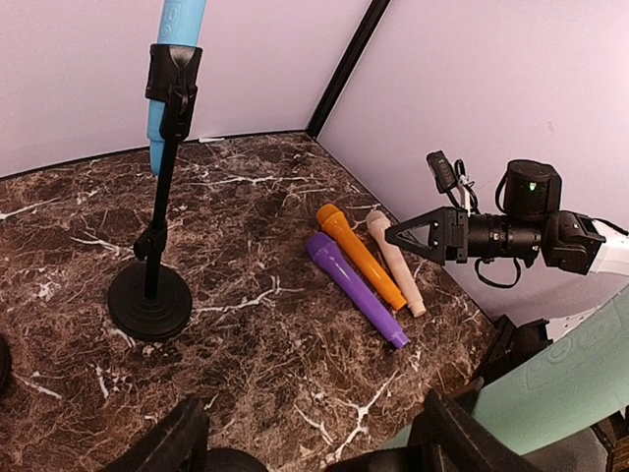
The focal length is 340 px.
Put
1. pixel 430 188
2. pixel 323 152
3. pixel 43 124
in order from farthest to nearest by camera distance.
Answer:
pixel 323 152
pixel 430 188
pixel 43 124

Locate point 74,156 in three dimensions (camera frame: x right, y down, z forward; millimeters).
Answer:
(-431, -149, 511)

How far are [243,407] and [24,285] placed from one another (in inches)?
12.74

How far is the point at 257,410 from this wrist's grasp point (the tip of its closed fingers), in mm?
318

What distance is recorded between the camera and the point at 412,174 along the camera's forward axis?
31.56 inches

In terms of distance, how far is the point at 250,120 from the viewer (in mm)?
773

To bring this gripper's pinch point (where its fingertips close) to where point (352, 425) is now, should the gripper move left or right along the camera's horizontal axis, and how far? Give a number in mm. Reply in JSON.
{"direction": "right", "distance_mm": 58}

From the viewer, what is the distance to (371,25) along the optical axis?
28.77 inches

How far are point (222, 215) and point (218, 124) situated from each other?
10.73 inches

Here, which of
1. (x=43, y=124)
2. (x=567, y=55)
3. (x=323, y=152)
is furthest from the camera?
(x=323, y=152)

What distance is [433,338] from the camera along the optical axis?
564 millimetres

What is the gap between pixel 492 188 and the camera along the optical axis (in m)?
0.667

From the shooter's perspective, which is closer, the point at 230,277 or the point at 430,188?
the point at 230,277

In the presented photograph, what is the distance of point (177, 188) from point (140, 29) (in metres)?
0.286

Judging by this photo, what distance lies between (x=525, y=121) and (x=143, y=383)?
0.798 meters

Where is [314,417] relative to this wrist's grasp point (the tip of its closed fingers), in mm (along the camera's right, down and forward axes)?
(7, 173, 293)

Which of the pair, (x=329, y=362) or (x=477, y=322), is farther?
(x=477, y=322)

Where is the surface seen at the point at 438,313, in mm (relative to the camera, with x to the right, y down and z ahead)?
(259, 149, 616)

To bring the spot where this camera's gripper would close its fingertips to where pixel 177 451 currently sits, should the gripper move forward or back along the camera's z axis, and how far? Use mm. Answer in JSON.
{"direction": "back", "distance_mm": 19}

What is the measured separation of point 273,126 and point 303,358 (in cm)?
62.0

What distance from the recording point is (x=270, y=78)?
70.9 centimetres

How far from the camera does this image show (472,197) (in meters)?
0.390

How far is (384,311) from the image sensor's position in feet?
1.698

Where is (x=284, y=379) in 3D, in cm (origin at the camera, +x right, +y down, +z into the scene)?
(-2.8, 18.2, 40.9)

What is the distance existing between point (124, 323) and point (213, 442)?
17.4 centimetres

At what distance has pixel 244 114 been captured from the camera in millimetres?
747

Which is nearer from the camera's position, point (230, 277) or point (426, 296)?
point (230, 277)
